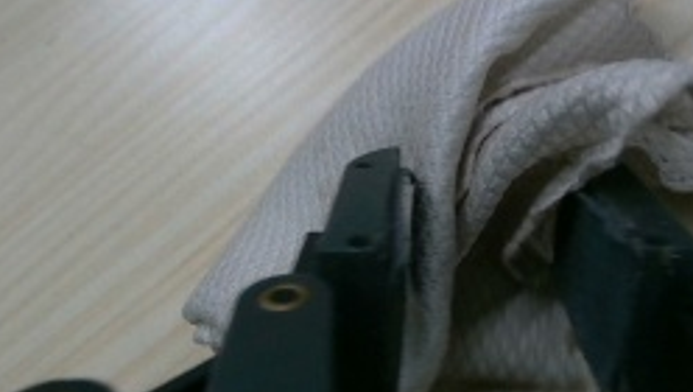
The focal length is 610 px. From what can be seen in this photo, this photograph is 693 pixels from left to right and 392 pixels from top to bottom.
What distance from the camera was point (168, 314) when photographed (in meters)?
0.153

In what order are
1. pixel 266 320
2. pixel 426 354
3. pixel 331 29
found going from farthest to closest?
1. pixel 331 29
2. pixel 426 354
3. pixel 266 320

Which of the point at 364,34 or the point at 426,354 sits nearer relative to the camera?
the point at 426,354

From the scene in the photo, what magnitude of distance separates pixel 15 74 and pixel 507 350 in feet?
0.670

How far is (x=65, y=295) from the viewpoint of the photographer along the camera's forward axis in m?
0.169

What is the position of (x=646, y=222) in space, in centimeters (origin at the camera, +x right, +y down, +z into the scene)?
(3.6, 0.3, 6.9)

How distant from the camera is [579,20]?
0.093 metres

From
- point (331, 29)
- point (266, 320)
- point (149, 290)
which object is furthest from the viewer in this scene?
point (331, 29)

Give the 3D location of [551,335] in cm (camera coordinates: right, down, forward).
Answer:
(3.3, 2.3, 9.7)

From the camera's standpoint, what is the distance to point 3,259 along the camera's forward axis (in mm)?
184

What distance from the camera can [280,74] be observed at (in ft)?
0.587

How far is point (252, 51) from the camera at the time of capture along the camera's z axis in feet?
0.618

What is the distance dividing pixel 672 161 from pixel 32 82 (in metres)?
0.212

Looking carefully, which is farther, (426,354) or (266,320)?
(426,354)

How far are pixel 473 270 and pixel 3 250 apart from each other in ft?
0.472

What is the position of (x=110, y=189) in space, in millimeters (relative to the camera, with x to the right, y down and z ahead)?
(-65, -2, 182)

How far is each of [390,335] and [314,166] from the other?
42 millimetres

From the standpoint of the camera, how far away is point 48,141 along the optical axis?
0.203m

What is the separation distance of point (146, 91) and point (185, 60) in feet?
0.050

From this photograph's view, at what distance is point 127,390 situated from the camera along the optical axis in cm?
14.5

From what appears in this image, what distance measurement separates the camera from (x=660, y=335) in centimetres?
6.6

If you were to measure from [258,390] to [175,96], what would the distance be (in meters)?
0.149

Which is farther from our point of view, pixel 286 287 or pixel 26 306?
pixel 26 306
